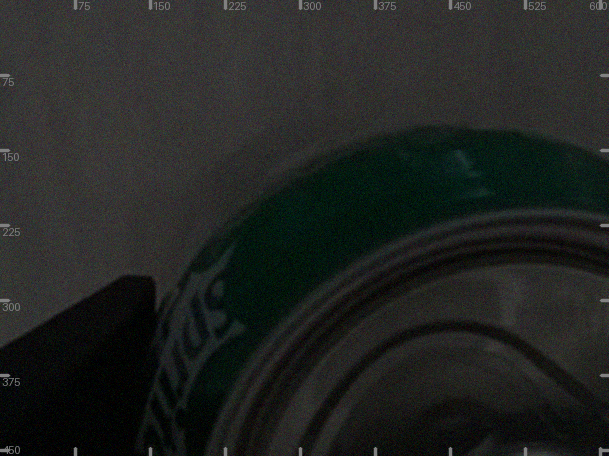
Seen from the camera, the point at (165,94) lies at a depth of 0.196 m.
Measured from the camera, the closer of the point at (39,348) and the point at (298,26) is the point at (39,348).
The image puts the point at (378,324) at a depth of 0.072 m.
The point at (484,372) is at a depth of 0.073 m.
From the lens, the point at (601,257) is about 0.072 m away.
